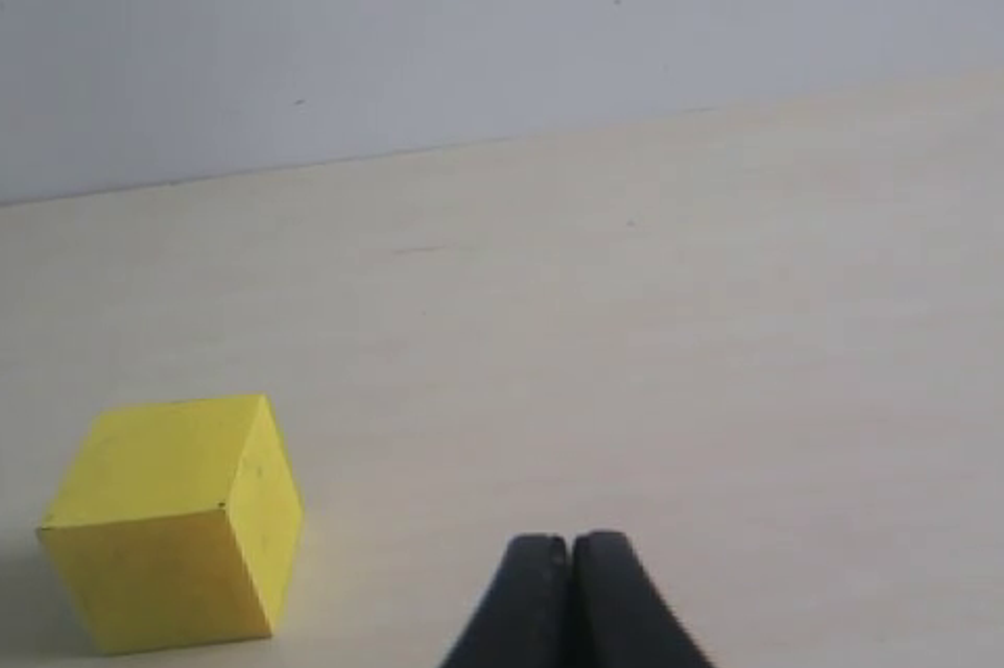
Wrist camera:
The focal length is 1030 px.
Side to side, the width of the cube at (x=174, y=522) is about 0.09 meters.
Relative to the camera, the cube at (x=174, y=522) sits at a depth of 0.31 meters.
